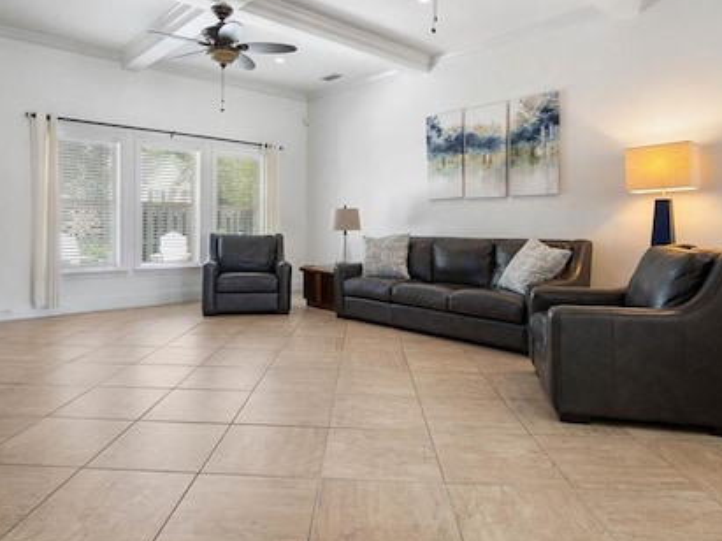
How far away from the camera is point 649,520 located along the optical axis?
1857 mm

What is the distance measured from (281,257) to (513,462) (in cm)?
415

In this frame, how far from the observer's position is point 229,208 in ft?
22.5

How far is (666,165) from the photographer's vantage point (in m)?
3.85

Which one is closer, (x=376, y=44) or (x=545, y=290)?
(x=545, y=290)

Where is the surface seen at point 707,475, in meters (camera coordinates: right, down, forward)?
(1.42, 0.83, 2.21)

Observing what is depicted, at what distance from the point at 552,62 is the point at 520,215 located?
154cm

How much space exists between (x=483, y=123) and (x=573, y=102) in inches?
36.0

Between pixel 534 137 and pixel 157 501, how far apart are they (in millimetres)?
4605

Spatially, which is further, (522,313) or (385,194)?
(385,194)

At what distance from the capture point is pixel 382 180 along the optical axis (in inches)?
256

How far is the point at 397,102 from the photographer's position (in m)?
6.23

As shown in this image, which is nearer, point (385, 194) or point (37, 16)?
point (37, 16)

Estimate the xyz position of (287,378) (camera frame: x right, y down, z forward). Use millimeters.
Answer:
(-509, 714, 3309)

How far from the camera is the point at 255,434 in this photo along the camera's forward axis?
243cm

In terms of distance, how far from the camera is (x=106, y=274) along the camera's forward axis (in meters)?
5.79

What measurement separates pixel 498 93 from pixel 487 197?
112 cm

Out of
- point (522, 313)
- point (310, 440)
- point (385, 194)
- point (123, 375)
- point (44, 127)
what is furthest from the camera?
point (385, 194)

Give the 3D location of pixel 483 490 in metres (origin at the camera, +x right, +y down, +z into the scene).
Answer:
(0.46, 0.84, 2.00)

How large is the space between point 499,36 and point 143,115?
4.34m

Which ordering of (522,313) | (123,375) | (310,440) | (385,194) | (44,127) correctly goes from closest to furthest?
(310,440) < (123,375) < (522,313) < (44,127) < (385,194)

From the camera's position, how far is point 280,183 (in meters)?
7.25

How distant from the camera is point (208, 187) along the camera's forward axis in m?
6.58
